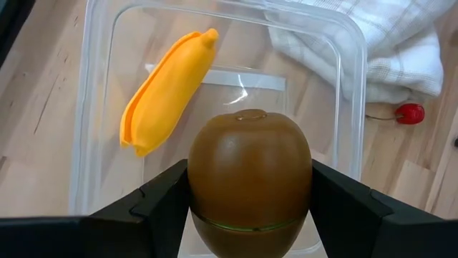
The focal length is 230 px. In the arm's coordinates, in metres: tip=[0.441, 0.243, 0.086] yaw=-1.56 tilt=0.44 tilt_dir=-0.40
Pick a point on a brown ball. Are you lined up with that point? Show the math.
Brown ball: at (250, 160)
Where the gripper would land: (252, 171)
Offset right in the picture ≈ -0.009 m
Offset up in the picture ≈ 0.007 m
Picture right, in the arm's axes = (cos(yaw), sin(yaw)) = (cos(-1.56), sin(-1.56)) = (0.011, -1.000)
Picture up, in the arm's axes = (-sin(yaw), cos(yaw)) = (1.000, 0.011)
Move = offset right * picture right + offset up * picture up = -0.009 * (0.011, -1.000) + 0.007 * (1.000, 0.011) = (0.007, 0.009) m
New position = tip + move = (0.441, 0.243) + (0.007, 0.009) = (0.448, 0.252) m
Length of the move = sqrt(0.007^2 + 0.009^2) = 0.011 m
Lined up (within 0.02 m)? 0.011 < 0.02, so yes
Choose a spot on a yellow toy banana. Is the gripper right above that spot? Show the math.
Yellow toy banana: at (158, 103)
Where the gripper would land: (252, 171)
Offset right in the picture ≈ -0.050 m
Offset up in the picture ≈ 0.040 m
Picture right, in the arm's axes = (cos(yaw), sin(yaw)) = (cos(-1.56), sin(-1.56)) = (0.011, -1.000)
Picture up, in the arm's axes = (-sin(yaw), cos(yaw)) = (1.000, 0.011)
Move = offset right * picture right + offset up * picture up = -0.050 * (0.011, -1.000) + 0.040 * (1.000, 0.011) = (0.039, 0.050) m
New position = tip + move = (0.441, 0.243) + (0.039, 0.050) = (0.480, 0.293) m
Length of the move = sqrt(0.039^2 + 0.050^2) = 0.063 m
Lined up (within 0.02 m)? 0.063 >= 0.02, so no
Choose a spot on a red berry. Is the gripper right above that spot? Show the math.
Red berry: at (409, 113)
Where the gripper would land: (252, 171)
Offset right in the picture ≈ 0.186 m
Offset up in the picture ≈ 0.042 m
Picture right, in the arm's axes = (cos(yaw), sin(yaw)) = (cos(-1.56), sin(-1.56)) = (0.011, -1.000)
Picture up, in the arm's axes = (-sin(yaw), cos(yaw)) = (1.000, 0.011)
Move = offset right * picture right + offset up * picture up = 0.186 * (0.011, -1.000) + 0.042 * (1.000, 0.011) = (0.044, -0.186) m
New position = tip + move = (0.441, 0.243) + (0.044, -0.186) = (0.485, 0.057) m
Length of the move = sqrt(0.044^2 + (-0.186)^2) = 0.191 m
Lined up (within 0.02 m)? 0.191 >= 0.02, so no
